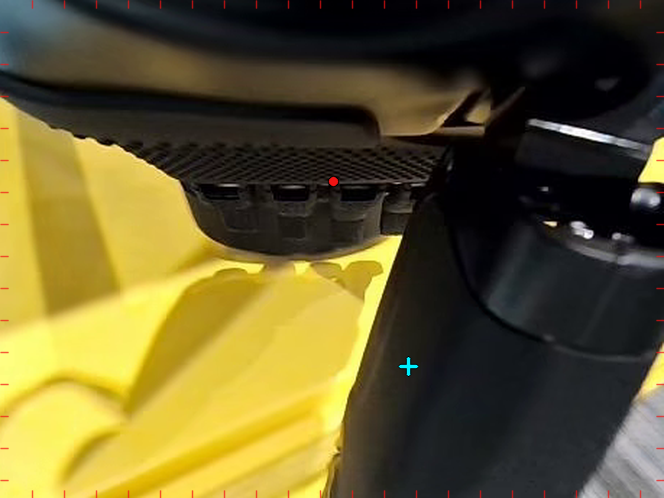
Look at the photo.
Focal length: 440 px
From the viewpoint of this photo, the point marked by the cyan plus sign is 6.4 centimeters away.
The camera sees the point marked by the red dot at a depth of 8.6 centimeters.
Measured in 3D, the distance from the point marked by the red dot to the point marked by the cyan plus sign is 3.9 centimeters.
